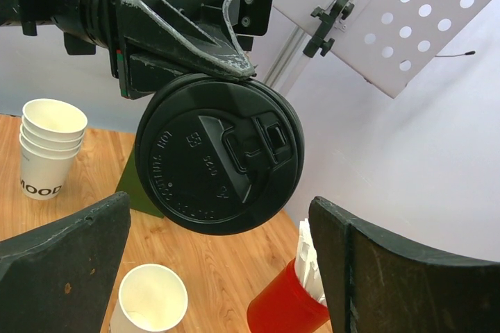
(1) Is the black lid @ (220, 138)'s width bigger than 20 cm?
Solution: No.
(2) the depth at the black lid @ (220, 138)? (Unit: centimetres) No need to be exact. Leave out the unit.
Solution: 15
